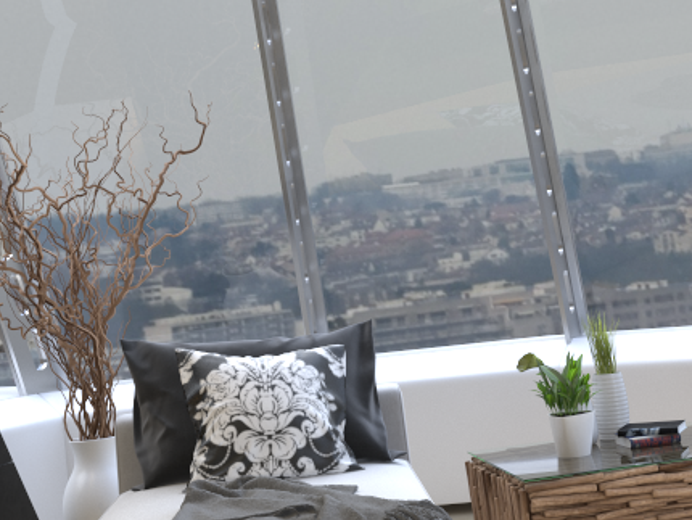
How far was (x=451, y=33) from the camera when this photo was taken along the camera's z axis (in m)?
6.72

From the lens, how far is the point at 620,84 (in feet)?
21.2

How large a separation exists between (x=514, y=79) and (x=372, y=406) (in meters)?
2.00

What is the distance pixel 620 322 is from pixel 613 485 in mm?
2261

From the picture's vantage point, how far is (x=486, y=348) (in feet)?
22.7

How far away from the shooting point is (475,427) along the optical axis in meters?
6.63

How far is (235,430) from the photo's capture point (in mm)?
5130

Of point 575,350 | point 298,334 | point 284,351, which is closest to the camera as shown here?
point 284,351

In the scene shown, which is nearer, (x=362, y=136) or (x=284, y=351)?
(x=284, y=351)

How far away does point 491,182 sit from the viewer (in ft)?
22.7

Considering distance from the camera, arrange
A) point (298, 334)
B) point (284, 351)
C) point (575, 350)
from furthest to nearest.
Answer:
point (298, 334)
point (575, 350)
point (284, 351)

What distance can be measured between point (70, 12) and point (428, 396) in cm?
253

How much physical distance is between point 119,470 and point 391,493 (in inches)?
60.1

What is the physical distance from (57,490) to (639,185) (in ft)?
10.2

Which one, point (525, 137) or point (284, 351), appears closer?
point (284, 351)

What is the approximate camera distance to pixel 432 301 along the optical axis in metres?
7.13

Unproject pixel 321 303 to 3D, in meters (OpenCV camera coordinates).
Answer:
(-0.12, 0.21, 7.16)

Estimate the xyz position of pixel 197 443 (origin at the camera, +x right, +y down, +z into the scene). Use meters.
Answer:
(-0.54, 0.66, 5.21)

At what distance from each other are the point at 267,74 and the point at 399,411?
5.77 ft

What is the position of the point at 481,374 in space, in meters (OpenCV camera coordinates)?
(0.63, 0.52, 6.63)

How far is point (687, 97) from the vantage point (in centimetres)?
630

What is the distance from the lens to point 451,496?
665 cm
